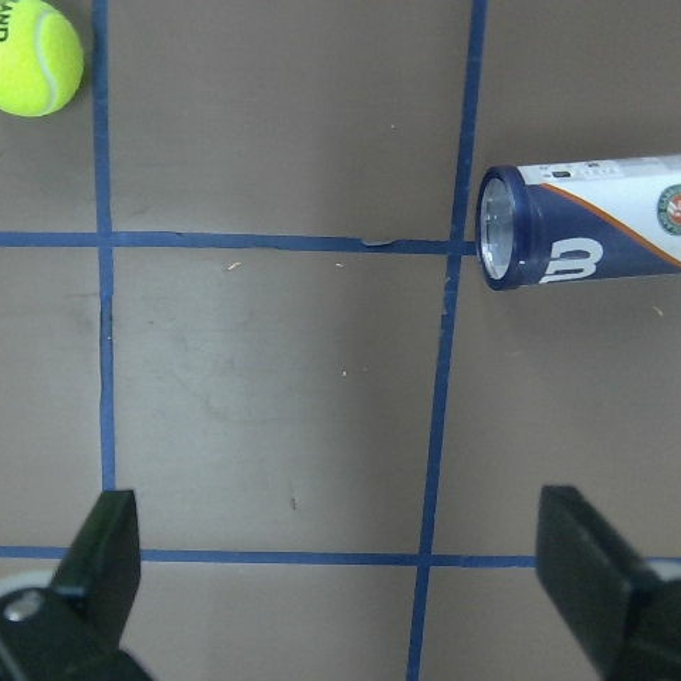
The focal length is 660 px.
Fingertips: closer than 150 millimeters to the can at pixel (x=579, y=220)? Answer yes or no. No
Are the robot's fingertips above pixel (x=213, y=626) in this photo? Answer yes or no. Yes
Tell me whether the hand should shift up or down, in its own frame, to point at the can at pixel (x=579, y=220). Up
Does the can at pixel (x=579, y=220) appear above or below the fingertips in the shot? Above
